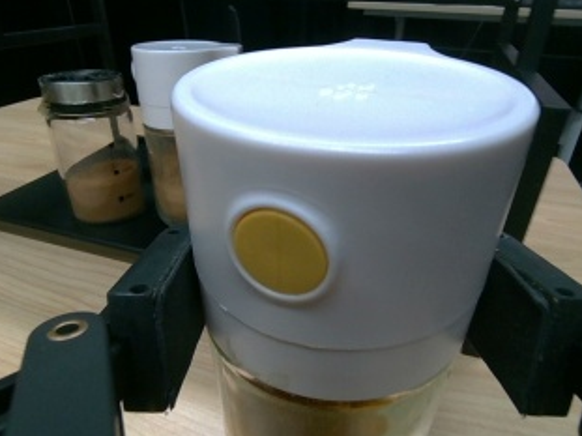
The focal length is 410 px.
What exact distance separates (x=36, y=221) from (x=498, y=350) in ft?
1.004

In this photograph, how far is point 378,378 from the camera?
6.3cm

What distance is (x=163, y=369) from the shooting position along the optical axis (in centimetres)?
6.6

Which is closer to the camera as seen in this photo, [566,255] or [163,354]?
[163,354]

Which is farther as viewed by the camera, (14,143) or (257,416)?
(14,143)

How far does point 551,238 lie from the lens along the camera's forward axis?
309 mm

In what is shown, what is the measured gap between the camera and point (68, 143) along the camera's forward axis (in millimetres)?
257

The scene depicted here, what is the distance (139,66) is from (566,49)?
183.6cm

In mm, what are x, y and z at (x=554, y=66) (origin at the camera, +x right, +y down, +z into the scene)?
(1050, -603, 1600)

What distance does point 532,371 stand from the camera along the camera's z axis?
65 millimetres

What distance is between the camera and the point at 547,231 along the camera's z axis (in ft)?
1.045

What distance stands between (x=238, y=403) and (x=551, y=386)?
0.054 metres

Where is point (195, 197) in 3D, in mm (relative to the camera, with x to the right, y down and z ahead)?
(-14, -3, 58)

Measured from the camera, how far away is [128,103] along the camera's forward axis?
275 mm

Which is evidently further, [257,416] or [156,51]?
[156,51]

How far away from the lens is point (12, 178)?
0.374m

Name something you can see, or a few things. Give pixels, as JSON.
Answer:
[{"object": "white-capped glass jar", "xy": [349, 247]}]

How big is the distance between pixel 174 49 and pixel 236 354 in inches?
8.40
